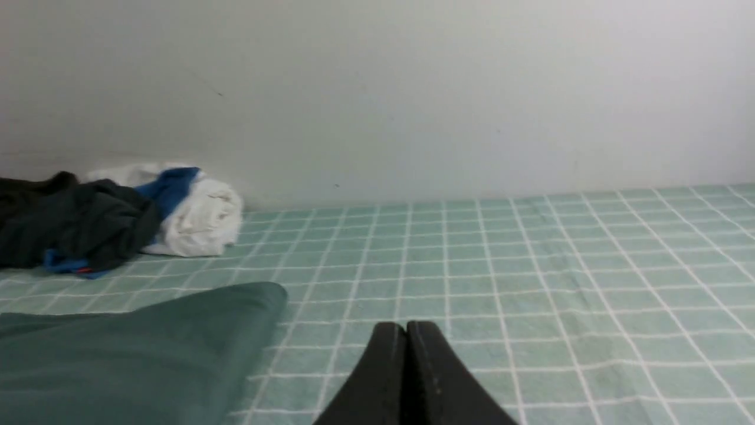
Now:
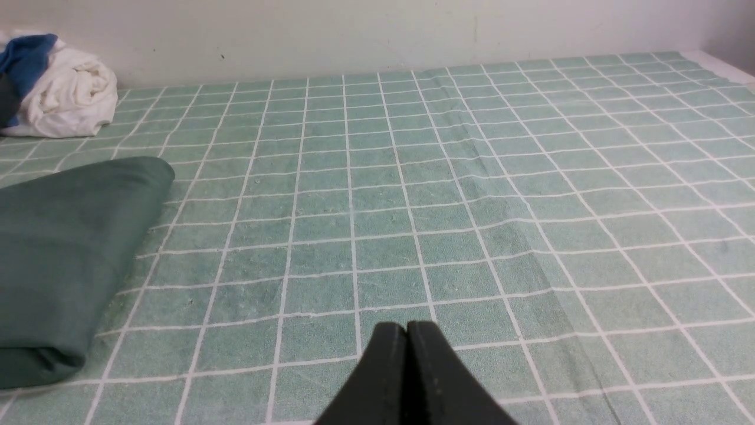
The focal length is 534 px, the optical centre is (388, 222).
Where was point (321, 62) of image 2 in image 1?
[422, 190]
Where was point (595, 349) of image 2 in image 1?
out of view
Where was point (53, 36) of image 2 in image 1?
[196, 169]
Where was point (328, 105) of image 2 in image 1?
[428, 231]
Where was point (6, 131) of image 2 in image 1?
[145, 249]
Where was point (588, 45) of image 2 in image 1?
[693, 174]
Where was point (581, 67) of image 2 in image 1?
[687, 196]
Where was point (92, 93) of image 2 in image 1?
[221, 216]
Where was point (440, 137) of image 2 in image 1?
[539, 266]
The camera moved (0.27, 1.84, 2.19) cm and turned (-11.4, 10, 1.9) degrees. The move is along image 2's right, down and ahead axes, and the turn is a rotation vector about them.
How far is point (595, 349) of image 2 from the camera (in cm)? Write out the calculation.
Match in image 1: out of view, so can't triangulate
Depth ≈ 31.1 cm
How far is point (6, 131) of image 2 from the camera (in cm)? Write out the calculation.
Match in image 1: (145, 249)
Lens distortion: small
With the camera's turn undone = (145, 249) rotated by (11.4, -10, -1.9) degrees = (18, 150)
Parallax in y = 150 − 131 = 19 px
Pixels from centre = 150 − 222 = -72 px
Depth = (focal length × move down − pixels from centre × move ahead) ÷ parallax = (534 × 1.84 − (-72) × 2.19) ÷ 19 = (982.56 − (-157.68)) ÷ 19 = 1140.24 ÷ 19 = 60.0 cm
